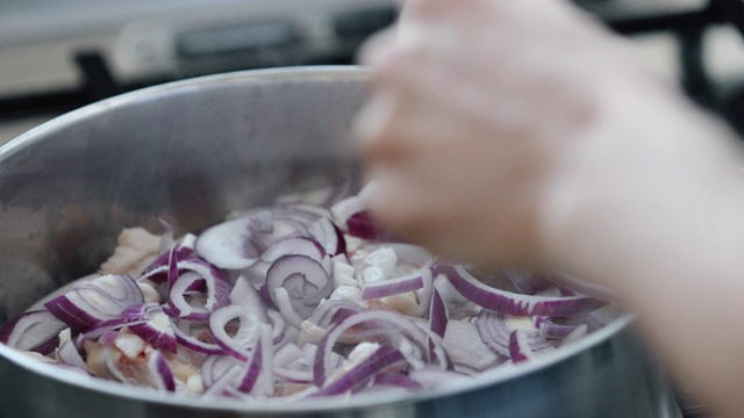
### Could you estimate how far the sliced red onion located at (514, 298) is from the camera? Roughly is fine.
Maybe 0.54m.

